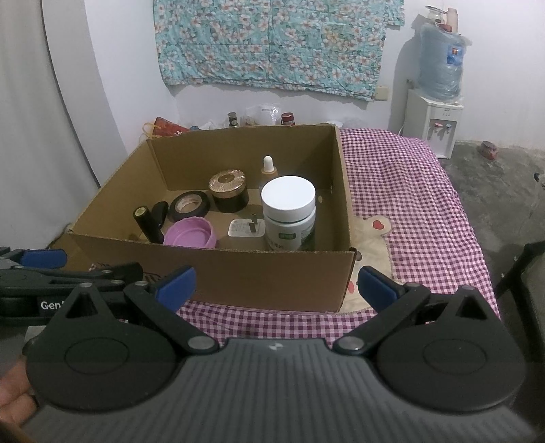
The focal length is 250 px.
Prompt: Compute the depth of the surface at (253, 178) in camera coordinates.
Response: 402 millimetres.

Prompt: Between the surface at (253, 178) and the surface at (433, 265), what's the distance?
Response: roughly 294 millimetres

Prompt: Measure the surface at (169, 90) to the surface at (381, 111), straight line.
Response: About 1242 millimetres, straight-line.

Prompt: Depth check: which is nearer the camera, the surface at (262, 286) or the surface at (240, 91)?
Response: It looks like the surface at (262, 286) is nearer.

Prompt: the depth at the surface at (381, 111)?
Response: The camera is 1328 millimetres from the surface at (381, 111).

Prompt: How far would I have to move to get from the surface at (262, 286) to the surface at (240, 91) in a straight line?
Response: About 1308 millimetres apart.

